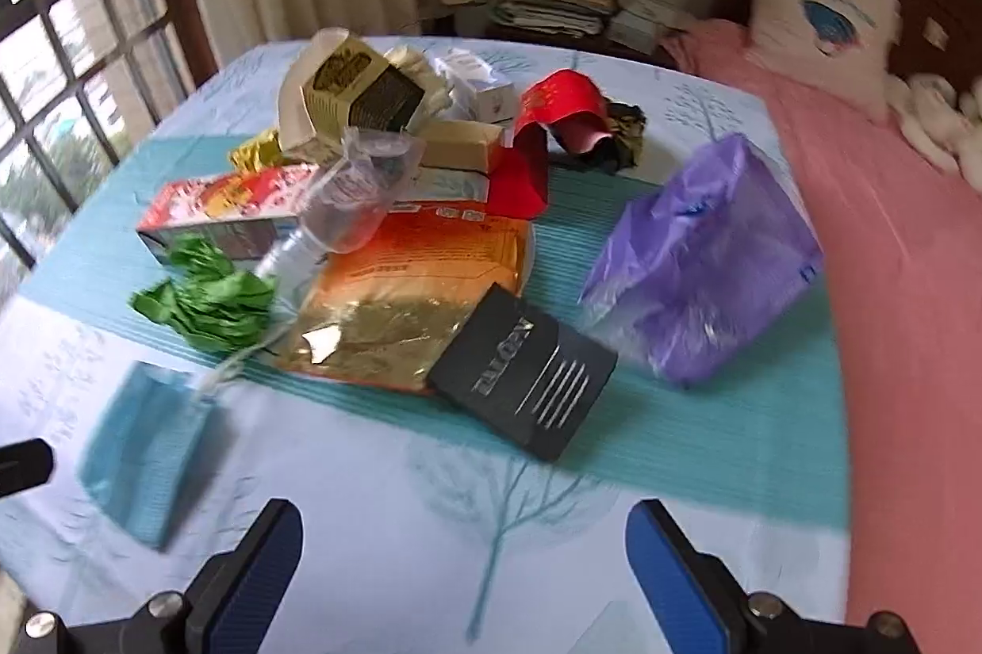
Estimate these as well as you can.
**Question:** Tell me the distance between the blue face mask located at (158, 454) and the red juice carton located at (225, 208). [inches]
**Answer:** 6.2

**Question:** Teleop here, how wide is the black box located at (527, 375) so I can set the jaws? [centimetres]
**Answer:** 7.1

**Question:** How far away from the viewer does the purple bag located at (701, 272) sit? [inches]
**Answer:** 8.6

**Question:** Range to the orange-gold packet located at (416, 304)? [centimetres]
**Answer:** 24.0

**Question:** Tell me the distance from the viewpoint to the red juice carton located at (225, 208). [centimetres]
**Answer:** 27.0

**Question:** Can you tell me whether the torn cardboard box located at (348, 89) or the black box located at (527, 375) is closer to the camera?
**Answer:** black box

